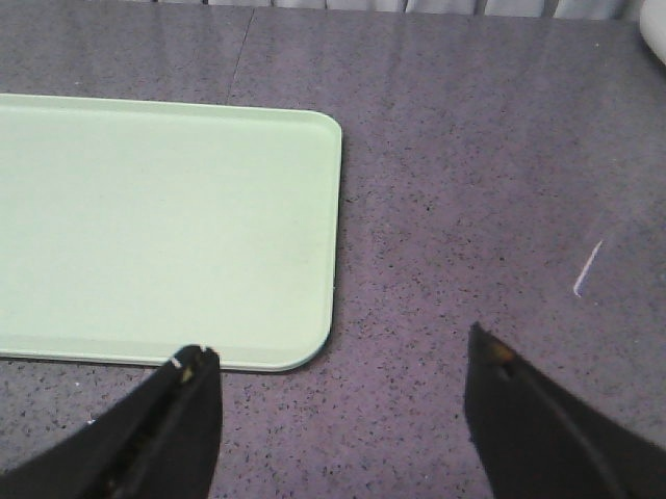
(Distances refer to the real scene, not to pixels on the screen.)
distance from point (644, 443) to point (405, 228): 33 cm
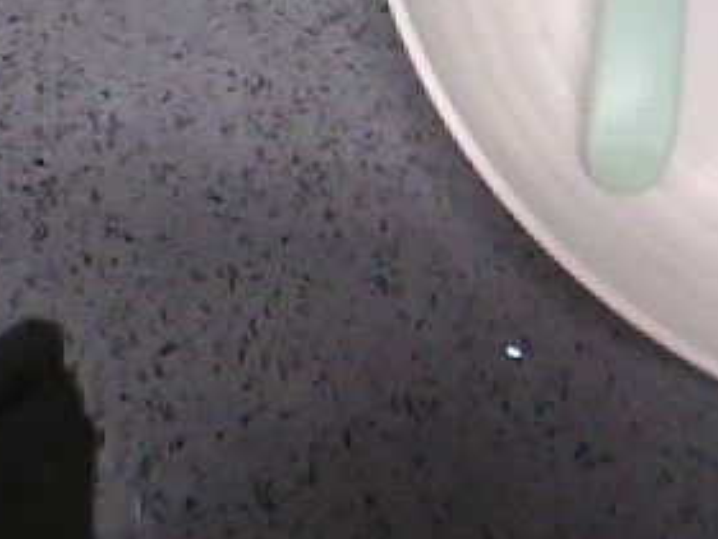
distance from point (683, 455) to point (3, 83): 15 cm
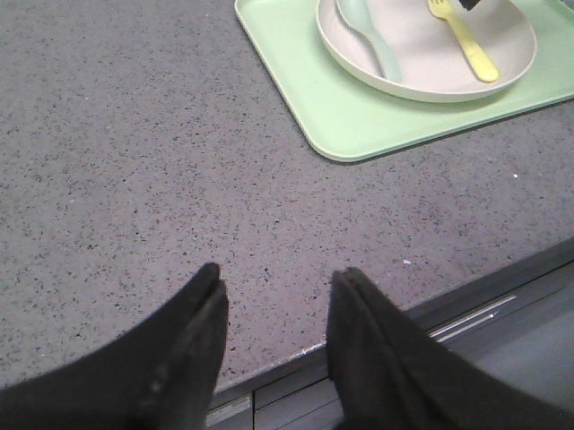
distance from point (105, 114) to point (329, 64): 22 cm
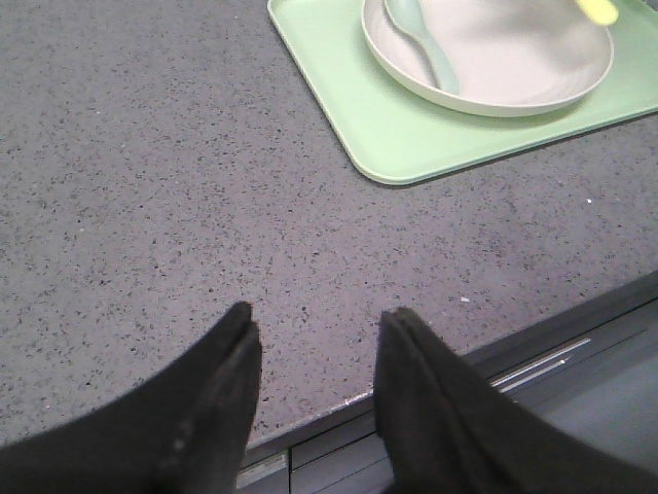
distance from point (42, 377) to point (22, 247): 9 cm
